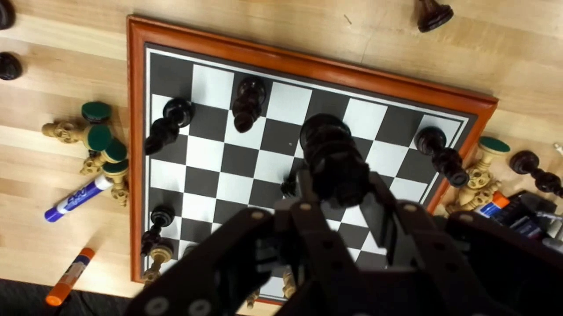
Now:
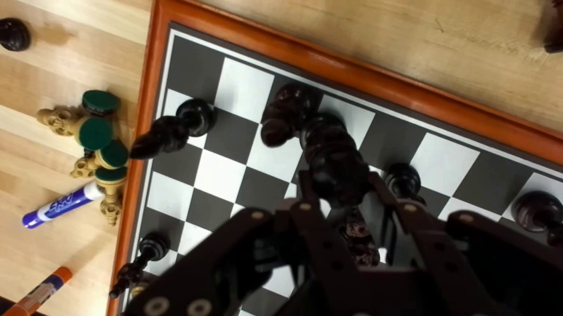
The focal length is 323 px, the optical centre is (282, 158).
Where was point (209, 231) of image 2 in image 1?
[204, 196]
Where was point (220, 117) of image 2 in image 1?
[197, 110]
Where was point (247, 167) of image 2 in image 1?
[225, 144]
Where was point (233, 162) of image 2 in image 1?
[213, 141]
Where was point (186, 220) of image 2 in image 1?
[184, 191]
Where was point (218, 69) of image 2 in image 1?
[190, 74]
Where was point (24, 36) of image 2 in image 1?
[17, 66]
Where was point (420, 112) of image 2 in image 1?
[343, 85]
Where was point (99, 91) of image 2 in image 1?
[93, 103]
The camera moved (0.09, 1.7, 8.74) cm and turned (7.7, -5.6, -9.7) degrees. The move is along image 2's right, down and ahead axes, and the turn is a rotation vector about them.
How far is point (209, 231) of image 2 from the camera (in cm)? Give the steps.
In image 1: (204, 196)
Lens distortion: small
Corrected for the turn = (204, 196) rotated by (-7.7, 5.6, 9.7) degrees = (226, 228)
Parallax in x = 226 − 209 = 17 px
Pixels from centre = 226 − 282 = -56 px
Depth = (focal length × move right − pixels from centre × move ahead) ÷ parallax = (323 × 0.09 − (-56) × 8.74) ÷ 17 = (29.07 − (-489.44)) ÷ 17 = 518.51 ÷ 17 = 30.5 cm
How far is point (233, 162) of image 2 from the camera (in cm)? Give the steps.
In image 1: (213, 141)
Lens distortion: small
Corrected for the turn = (213, 141) rotated by (-7.7, 5.6, 9.7) degrees = (245, 176)
Parallax in y = 176 − 162 = 14 px
Pixels from centre = 176 − 158 = 18 px
Depth = (focal length × move down − pixels from centre × move ahead) ÷ parallax = (323 × 1.7 − 18 × 8.74) ÷ 14 = (549.1 − 157.32) ÷ 14 = 391.78 ÷ 14 = 28.0 cm
